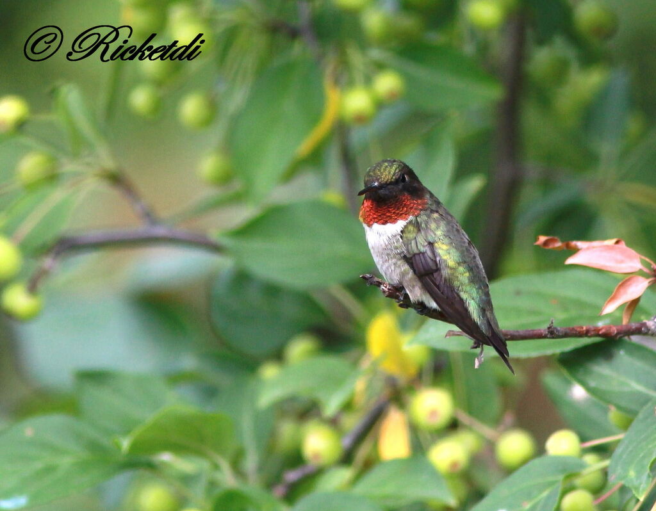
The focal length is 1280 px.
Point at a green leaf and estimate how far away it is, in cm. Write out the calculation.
Location: (538, 310)
Edge pixels: (414, 340), (644, 304)
Size in pixels = √((644 − 414)² + (340 − 304)²) = 233 px
True size ≈ 7.0 cm
Distance from the camera = focal length × true size ÷ size in pixels = 1280 × 7.0 ÷ 233 = 38.5 cm
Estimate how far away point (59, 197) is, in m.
0.507
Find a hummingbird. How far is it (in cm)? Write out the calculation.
Location: (428, 253)
Edge pixels: (369, 167), (513, 372)
Size in pixels = √((513 − 369)² + (372 − 167)²) = 251 px
True size ≈ 6.7 cm
Distance from the camera = focal length × true size ÷ size in pixels = 1280 × 6.7 ÷ 251 = 34.2 cm
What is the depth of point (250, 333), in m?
0.559
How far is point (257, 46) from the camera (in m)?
0.550
